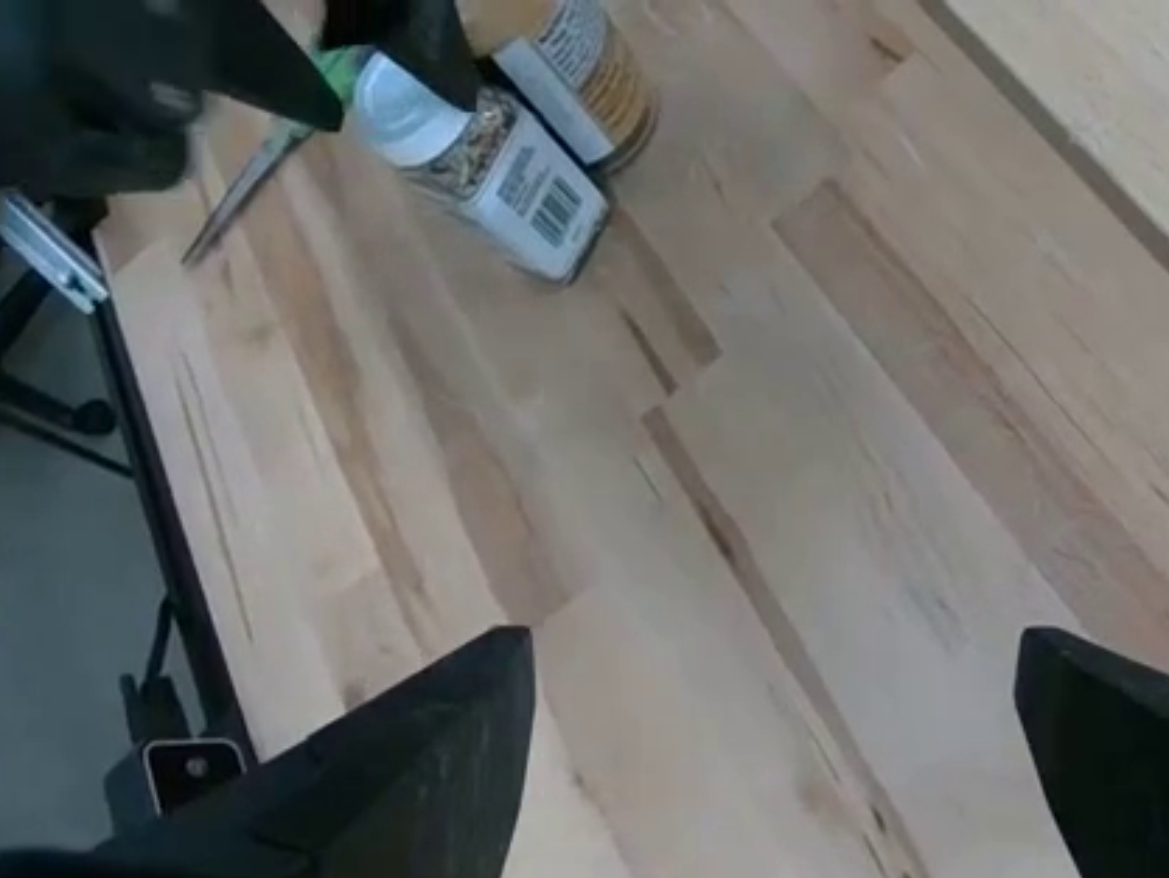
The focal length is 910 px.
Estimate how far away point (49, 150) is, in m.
0.190
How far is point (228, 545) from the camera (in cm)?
44.0
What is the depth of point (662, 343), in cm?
37.0
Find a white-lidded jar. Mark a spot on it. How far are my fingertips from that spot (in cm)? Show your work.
Where the fingertips would meet: at (783, 665), depth ~ 10.9 cm
White-lidded jar: at (483, 158), depth ~ 32.2 cm
Forward = object depth - fingertip depth = 32.2 - 10.9 = 21.3 cm
Right of the fingertips ~ -8.6 cm
Down from the fingertips ~ -14.4 cm
Distance = sqrt(forward**2 + right**2 + down**2) = sqrt(21.3**2 + (-8.6)**2 + (-14.4)**2) = 27.1 cm
